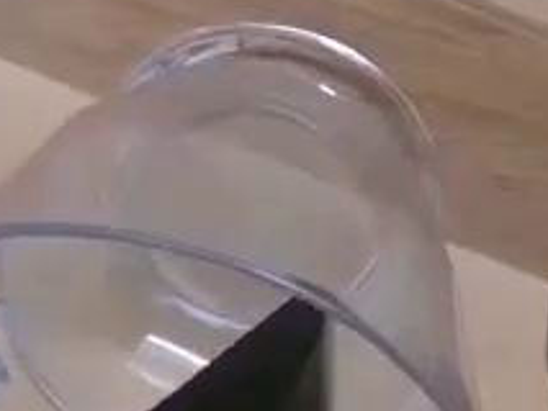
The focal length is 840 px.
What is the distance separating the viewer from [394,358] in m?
0.158

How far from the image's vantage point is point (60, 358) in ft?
0.565

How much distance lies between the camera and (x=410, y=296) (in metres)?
0.157

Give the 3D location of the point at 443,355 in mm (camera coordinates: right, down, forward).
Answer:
(34, 29, 161)

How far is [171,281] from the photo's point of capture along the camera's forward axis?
0.534 ft

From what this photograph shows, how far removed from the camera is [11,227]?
0.155 meters

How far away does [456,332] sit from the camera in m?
0.161

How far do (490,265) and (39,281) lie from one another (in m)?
0.086

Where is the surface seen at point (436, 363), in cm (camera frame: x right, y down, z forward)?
(3.2, 3.1, 16.2)

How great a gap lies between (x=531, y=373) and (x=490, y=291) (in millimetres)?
21

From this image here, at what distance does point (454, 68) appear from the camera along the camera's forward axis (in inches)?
5.46

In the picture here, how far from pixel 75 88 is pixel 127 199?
0.071ft

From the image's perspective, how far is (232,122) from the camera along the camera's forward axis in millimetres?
150

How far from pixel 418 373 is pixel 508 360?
0.019 meters

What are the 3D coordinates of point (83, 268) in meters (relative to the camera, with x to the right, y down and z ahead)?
(-0.035, 0.012, 0.165)

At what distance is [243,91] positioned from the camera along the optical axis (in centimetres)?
14.7
